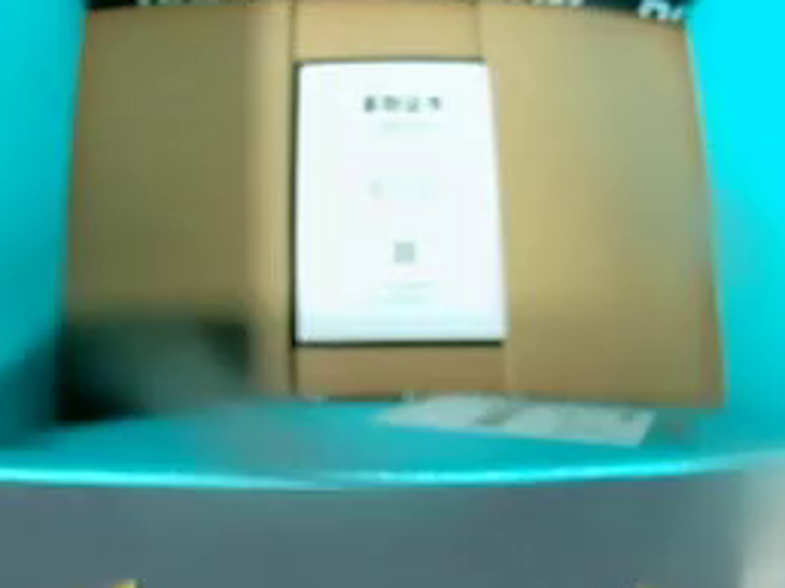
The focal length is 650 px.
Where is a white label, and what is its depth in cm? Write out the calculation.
Location: (400, 248)
Edges: (296, 202), (497, 202)
Apparent span = 497 - 296 = 201 px
Actual span ≈ 11.1 cm
Distance from the camera = focal length × actual span / apparent span = 650 × 11.1 / 201 = 35.9 cm
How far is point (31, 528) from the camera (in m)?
0.346
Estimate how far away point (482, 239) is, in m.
0.345
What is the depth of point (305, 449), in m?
0.222
